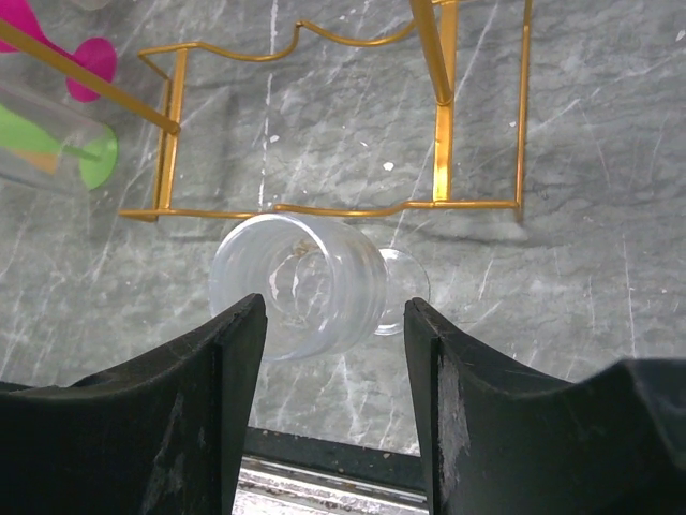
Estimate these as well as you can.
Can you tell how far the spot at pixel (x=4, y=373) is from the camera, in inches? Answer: About 18.6 inches
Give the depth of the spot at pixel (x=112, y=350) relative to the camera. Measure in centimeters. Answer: About 42.2 centimeters
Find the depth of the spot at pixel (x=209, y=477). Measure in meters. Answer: About 0.090 meters
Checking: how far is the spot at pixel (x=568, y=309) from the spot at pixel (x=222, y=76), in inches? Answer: About 14.4 inches
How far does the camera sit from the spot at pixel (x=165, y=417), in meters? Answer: About 0.067 meters
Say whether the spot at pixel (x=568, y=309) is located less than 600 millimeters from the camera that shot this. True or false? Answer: True
